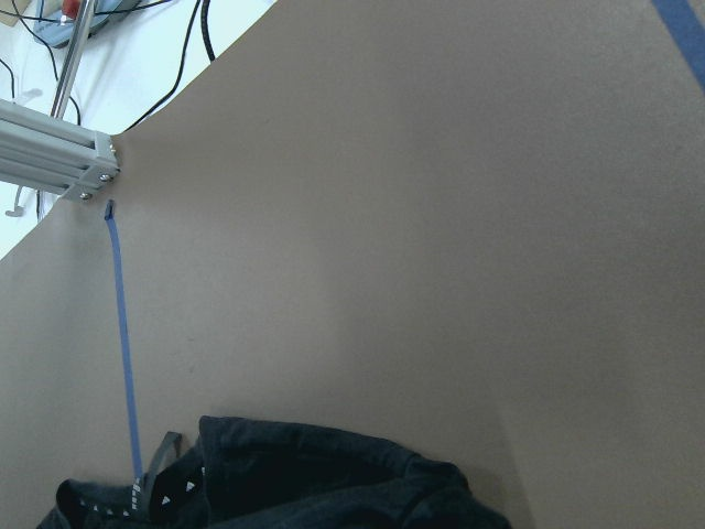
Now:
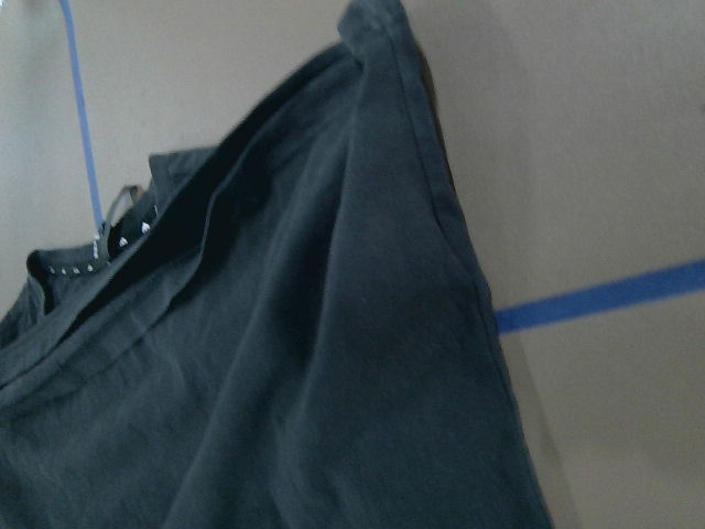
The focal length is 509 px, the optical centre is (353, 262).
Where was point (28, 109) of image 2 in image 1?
[65, 326]
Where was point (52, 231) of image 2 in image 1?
[84, 461]
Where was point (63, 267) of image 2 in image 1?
[95, 503]
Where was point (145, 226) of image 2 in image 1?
[190, 485]
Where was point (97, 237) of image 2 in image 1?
[137, 489]
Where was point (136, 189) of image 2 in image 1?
[180, 439]
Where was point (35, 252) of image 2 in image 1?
[66, 482]
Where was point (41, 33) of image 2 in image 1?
[84, 255]
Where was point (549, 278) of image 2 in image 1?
out of view
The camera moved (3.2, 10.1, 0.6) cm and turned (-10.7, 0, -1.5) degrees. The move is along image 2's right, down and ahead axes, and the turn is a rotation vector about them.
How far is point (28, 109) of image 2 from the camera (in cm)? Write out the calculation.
Match in image 1: (65, 326)
Lens distortion: small
Without the rotation = (65, 326) rotated by (10.7, 0, 1.5) degrees = (66, 223)
Parallax in y = 223 - 109 = 114 px
Pixels from centre = 223 - 262 = -39 px
Depth = (focal length * move down - pixels from centre * move ahead) / parallax = (509 * 10.1 - (-39) * 0.6) / 114 = (5140.9 - (-23.4)) / 114 = 5164.3 / 114 = 45.3 cm
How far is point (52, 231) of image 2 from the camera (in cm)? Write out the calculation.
Match in image 1: (84, 461)
Lens distortion: small
Without the rotation = (84, 461) rotated by (10.7, 0, 1.5) degrees = (94, 351)
Parallax in y = 351 - 231 = 120 px
Pixels from centre = 351 - 262 = 89 px
Depth = (focal length * move down - pixels from centre * move ahead) / parallax = (509 * 10.1 - 89 * 0.6) / 120 = (5140.9 - 53.4) / 120 = 5087.5 / 120 = 42.4 cm
